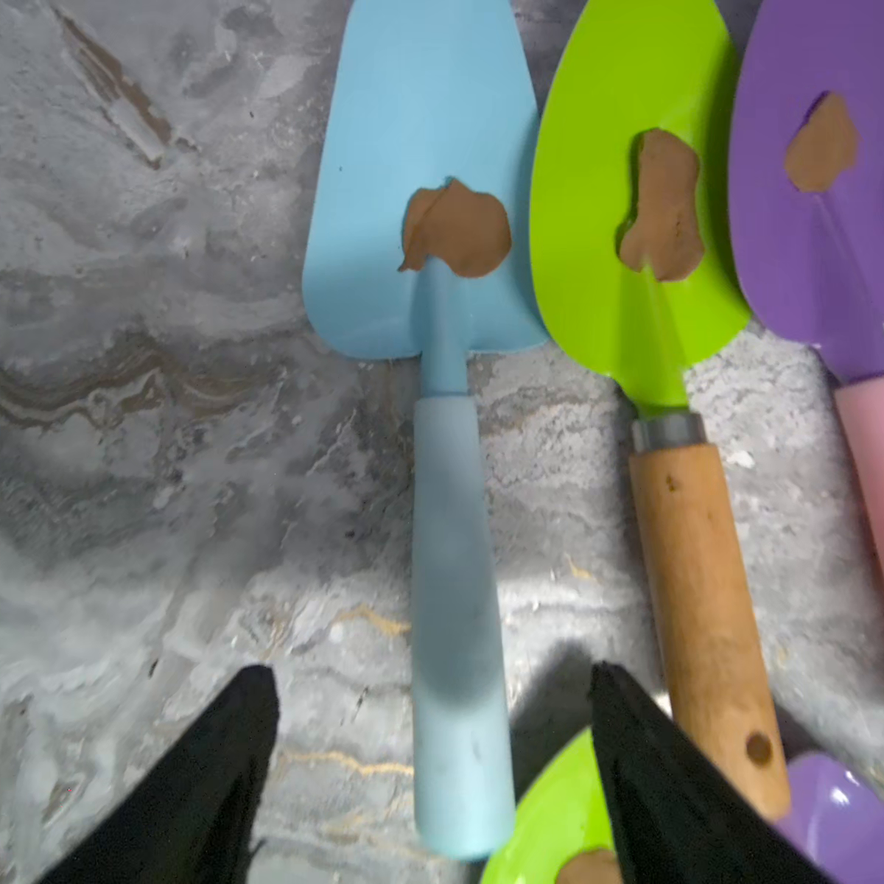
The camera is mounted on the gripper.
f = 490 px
fingertip offset to the purple trowel at x=839, y=253: 11.0 cm right, 6.5 cm up and 7.7 cm forward
forward gripper travel left to the light-blue hand trowel at x=431, y=105: 8.6 cm
Cam view up-or-down from the gripper axis for the light-blue hand trowel at x=431, y=105: up
